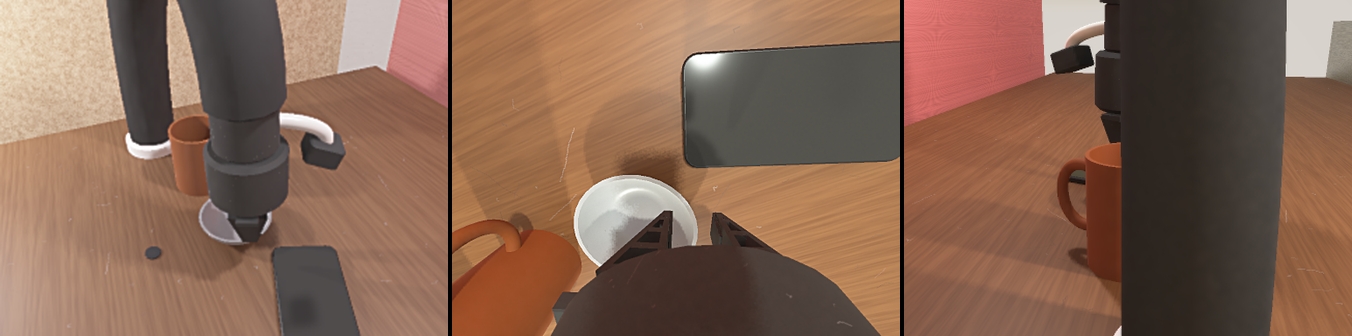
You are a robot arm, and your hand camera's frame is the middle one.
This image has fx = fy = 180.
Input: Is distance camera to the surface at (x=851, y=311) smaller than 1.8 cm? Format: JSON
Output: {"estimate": false}
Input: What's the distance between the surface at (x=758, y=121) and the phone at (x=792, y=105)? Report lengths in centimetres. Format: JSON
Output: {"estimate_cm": 2.3}
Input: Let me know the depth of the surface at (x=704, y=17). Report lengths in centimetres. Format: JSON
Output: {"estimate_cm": 11.2}
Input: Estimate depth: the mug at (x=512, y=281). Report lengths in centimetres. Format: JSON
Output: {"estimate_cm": 12.2}
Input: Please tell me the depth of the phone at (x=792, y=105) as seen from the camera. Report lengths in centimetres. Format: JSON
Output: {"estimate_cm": 11.9}
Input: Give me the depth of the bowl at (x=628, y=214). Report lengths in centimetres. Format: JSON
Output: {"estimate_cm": 15.3}
